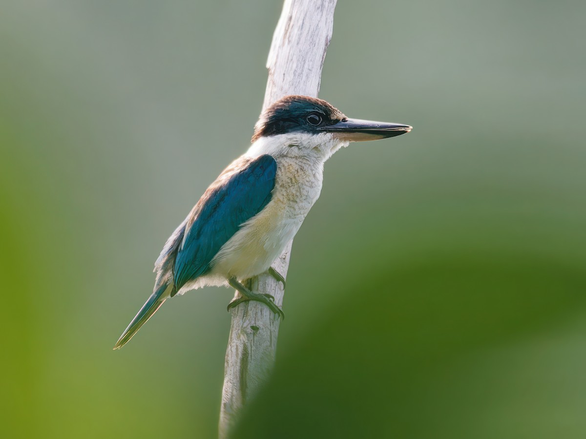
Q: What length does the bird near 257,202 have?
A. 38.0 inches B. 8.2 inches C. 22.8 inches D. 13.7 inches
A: B. 8.2 inches
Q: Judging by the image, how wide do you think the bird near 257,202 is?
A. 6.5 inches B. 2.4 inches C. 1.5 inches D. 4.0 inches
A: B. 2.4 inches
